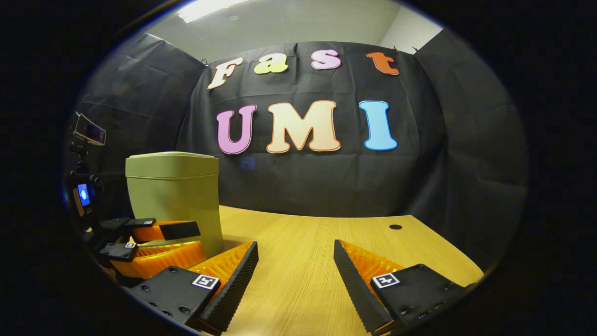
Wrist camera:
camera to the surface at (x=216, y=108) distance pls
Around 873 mm.
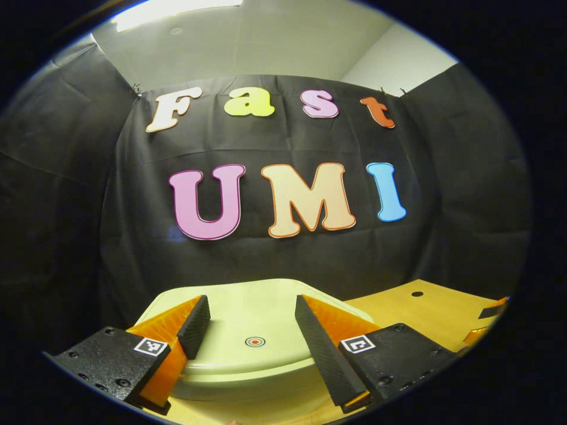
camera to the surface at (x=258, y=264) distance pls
Around 641 mm.
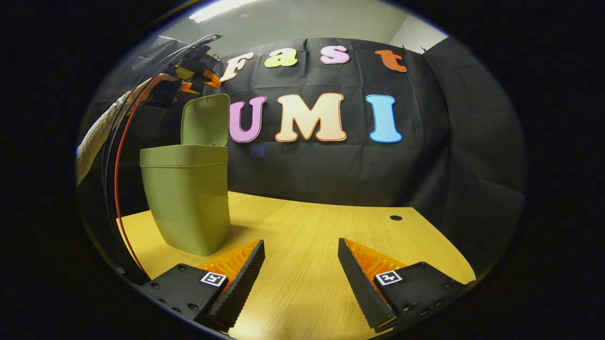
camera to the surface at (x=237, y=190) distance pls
Around 871 mm.
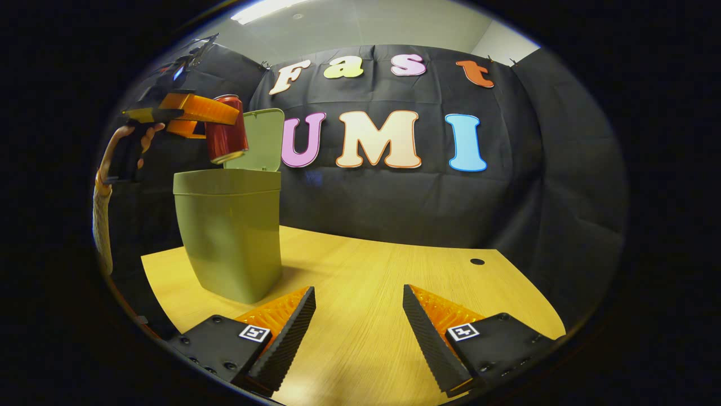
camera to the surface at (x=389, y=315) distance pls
Around 270 mm.
